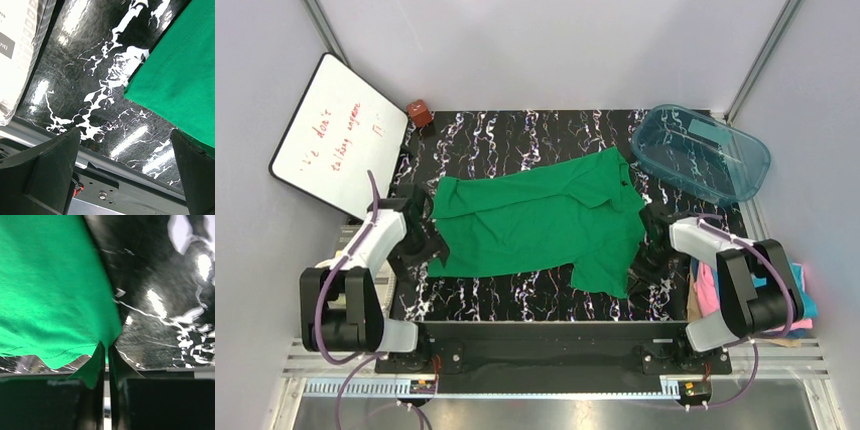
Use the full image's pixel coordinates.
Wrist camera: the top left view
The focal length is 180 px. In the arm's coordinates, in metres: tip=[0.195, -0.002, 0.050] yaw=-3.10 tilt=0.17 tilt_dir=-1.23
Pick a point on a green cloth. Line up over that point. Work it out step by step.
Green cloth: pixel (208, 66)
Where the gripper would land: (128, 100)
Offset right in the image ≈ 0.068 m
Offset up in the image ≈ 0.042 m
Image right, in the arm's axes = (cos(yaw), sin(yaw)) = (cos(-3.10), sin(-3.10)) = (-0.999, -0.042)
Image up, in the arm's axes = (-sin(yaw), cos(yaw)) = (0.042, -0.999)
Move = offset right × image right + offset up × image up = 0.068 × (-0.999, -0.042) + 0.042 × (0.042, -0.999) = (-0.066, -0.045) m
New position = tip + move = (0.195, -0.002) + (-0.066, -0.045) = (0.129, -0.047) m
Distance to move = √((-0.066)² + (-0.045)²) = 0.080 m
Already lined up (within 0.02 m)? 0.080 ≥ 0.02, so no
